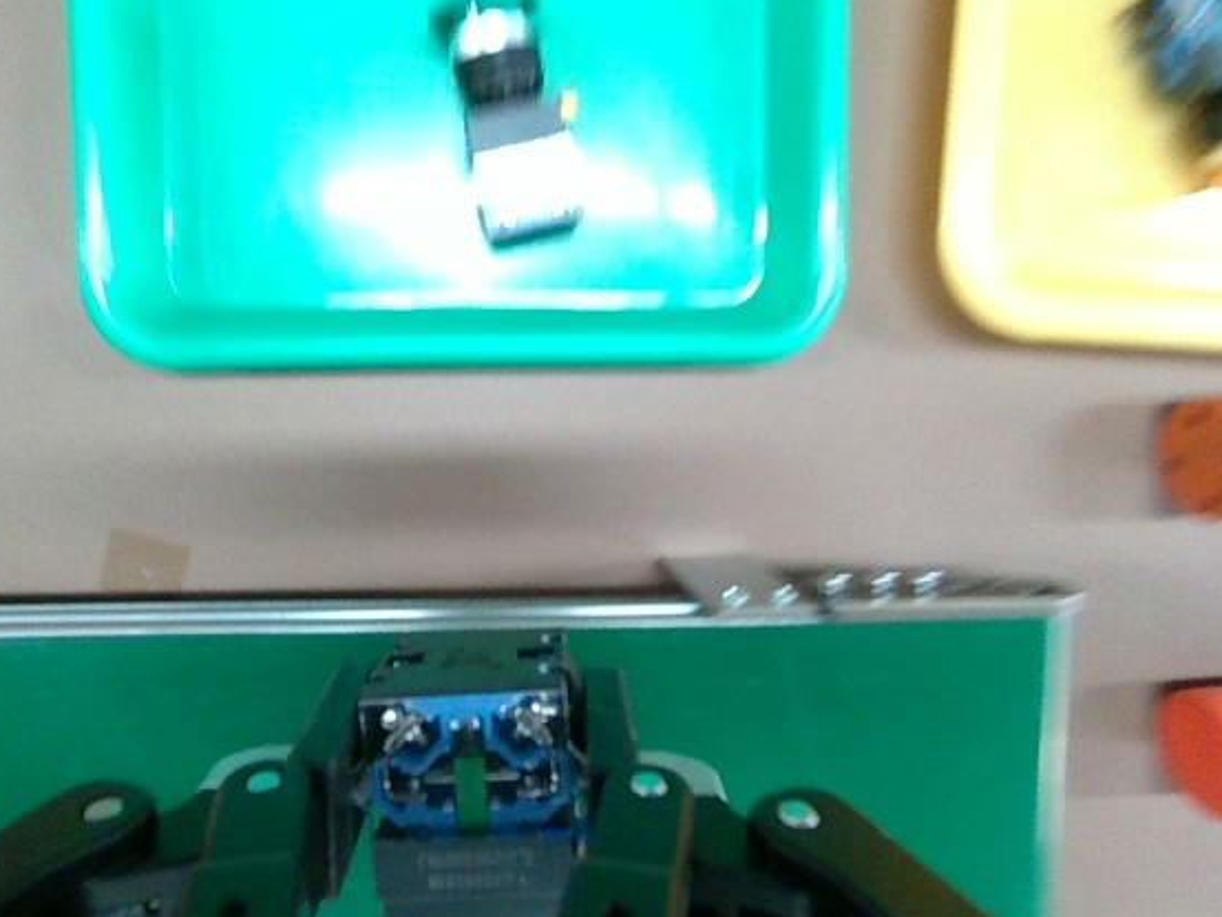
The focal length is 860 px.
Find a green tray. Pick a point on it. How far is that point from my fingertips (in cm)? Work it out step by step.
Where the fingertips would meet: at (484, 719), depth ≈ 16.4 cm
Green tray: at (277, 211), depth ≈ 30.0 cm
Ahead = object depth − fingertip depth = 30.0 − 16.4 = 13.6 cm
Right of the fingertips ≈ -8.2 cm
Down from the fingertips ≈ -12.9 cm
Total distance = √(ahead² + right² + down²) = √(13.6² + (-8.2)² + (-12.9)²) = 20.5 cm
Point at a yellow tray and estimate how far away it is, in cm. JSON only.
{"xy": [1077, 237], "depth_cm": 31.6}
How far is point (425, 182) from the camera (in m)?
0.303
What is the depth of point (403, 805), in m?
0.135
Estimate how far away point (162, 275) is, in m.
0.295
